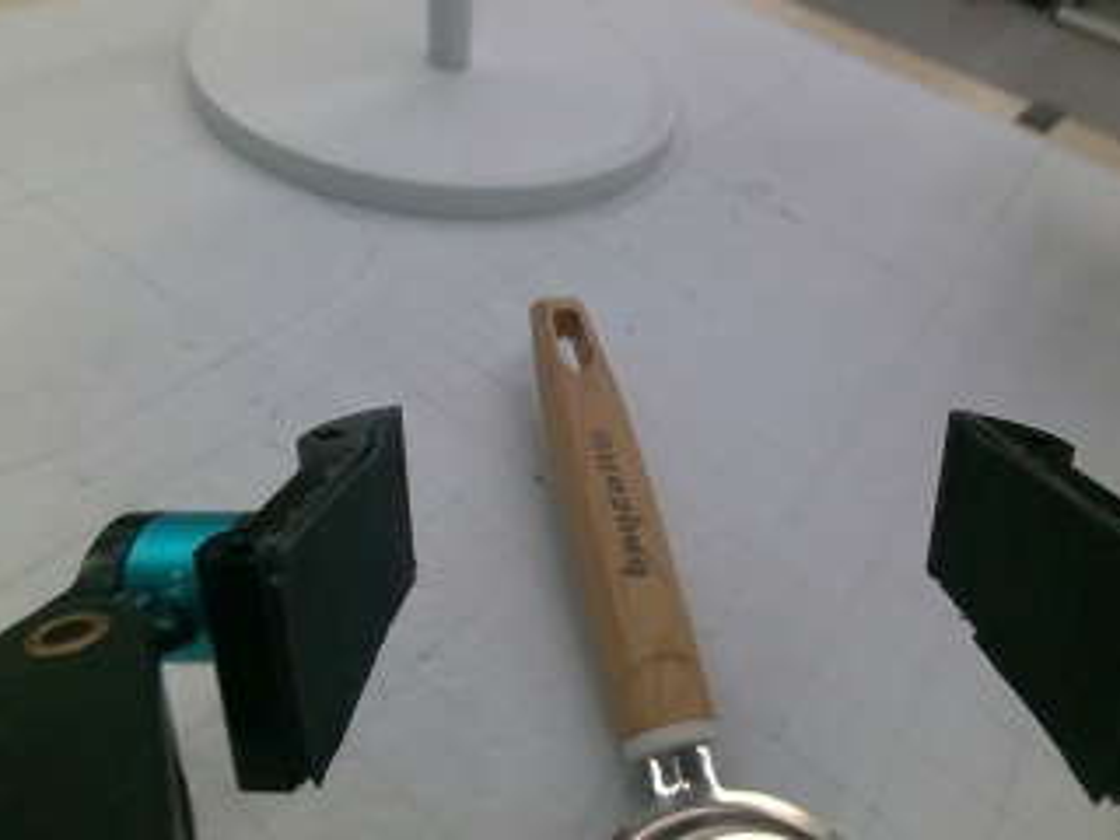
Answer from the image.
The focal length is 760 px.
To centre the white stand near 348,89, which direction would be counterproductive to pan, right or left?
right
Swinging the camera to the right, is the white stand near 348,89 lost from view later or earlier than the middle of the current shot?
earlier
